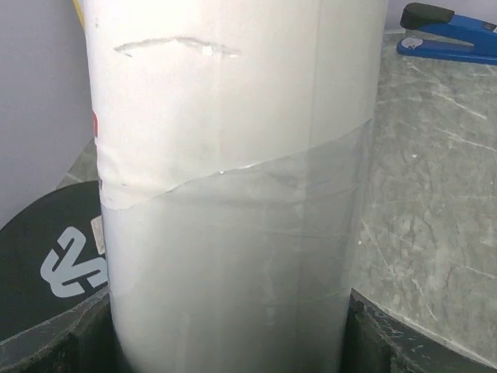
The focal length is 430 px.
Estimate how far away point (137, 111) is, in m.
0.080
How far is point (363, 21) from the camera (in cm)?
7.9
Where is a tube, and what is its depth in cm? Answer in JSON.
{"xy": [235, 75], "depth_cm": 7.5}
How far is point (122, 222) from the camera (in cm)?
9.0
